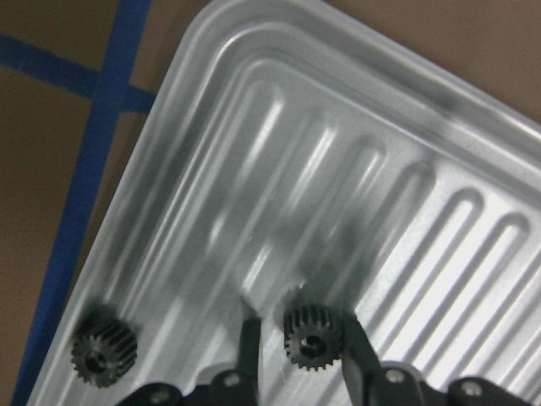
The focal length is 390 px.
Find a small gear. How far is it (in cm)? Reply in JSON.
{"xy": [313, 331], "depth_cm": 14.0}
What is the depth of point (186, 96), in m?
0.13
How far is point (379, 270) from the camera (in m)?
0.15
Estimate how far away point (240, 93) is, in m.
0.13
